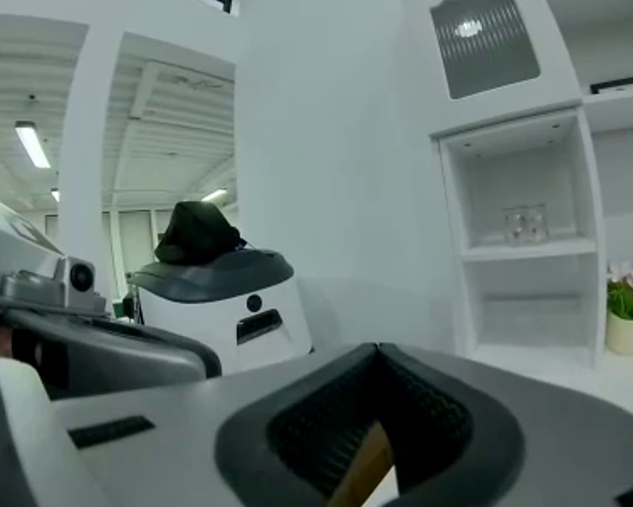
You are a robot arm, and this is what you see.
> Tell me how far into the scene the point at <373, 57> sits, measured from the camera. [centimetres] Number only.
77.0
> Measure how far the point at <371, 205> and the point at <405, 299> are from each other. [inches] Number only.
13.9
